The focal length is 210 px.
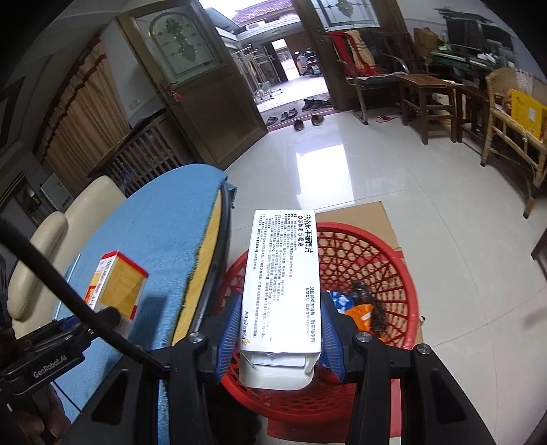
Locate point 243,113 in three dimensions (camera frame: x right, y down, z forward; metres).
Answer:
(-0.367, -1.380, 1.971)

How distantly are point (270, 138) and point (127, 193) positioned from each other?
1904mm

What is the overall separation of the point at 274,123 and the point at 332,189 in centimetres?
181.9

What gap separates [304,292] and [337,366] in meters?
0.051

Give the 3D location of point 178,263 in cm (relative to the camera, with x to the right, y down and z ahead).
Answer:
(-13.6, 3.2, 26.8)

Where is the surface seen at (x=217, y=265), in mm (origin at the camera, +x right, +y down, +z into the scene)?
(-69, 30, 238)

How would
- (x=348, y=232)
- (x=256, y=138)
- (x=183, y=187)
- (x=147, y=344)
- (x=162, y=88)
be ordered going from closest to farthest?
(x=147, y=344) < (x=348, y=232) < (x=183, y=187) < (x=162, y=88) < (x=256, y=138)

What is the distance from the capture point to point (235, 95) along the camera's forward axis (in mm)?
1803

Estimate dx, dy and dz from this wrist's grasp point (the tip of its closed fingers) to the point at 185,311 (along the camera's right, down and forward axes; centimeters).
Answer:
(-10.2, 4.2, 7.8)

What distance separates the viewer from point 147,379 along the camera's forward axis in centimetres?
5.2

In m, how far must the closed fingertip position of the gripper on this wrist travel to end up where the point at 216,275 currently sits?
0.124

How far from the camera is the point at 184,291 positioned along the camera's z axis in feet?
0.748

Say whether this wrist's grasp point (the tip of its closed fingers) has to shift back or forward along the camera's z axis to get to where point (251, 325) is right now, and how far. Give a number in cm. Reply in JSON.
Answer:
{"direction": "back", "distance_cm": 2.3}

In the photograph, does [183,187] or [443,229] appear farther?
[443,229]

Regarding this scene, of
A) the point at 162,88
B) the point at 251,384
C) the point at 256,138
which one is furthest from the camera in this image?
the point at 256,138

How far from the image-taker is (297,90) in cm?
354.9

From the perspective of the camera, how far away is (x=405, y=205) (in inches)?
36.77

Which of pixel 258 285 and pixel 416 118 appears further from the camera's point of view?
pixel 416 118

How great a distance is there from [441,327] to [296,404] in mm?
702

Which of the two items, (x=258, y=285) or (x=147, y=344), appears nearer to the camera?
(x=258, y=285)

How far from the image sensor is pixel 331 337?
3.38 inches

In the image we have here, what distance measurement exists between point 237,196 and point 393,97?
6.860ft

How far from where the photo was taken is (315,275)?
121mm

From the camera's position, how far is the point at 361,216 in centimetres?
42.8

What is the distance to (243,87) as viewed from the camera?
6.035ft

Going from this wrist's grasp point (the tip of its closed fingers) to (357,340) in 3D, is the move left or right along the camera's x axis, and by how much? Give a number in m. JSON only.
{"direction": "right", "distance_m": 0.030}

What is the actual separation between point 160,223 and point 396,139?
169.9 centimetres
